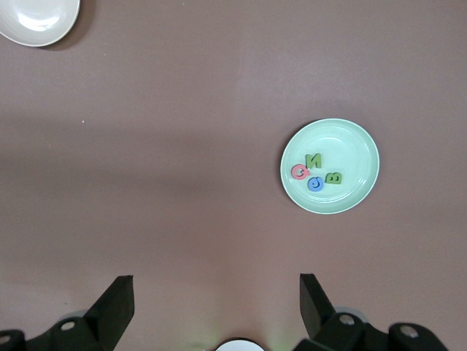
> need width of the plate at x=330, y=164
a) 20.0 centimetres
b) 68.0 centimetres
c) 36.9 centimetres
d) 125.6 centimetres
a) 20.0 centimetres
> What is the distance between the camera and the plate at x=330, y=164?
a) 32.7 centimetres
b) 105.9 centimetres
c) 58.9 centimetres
c) 58.9 centimetres
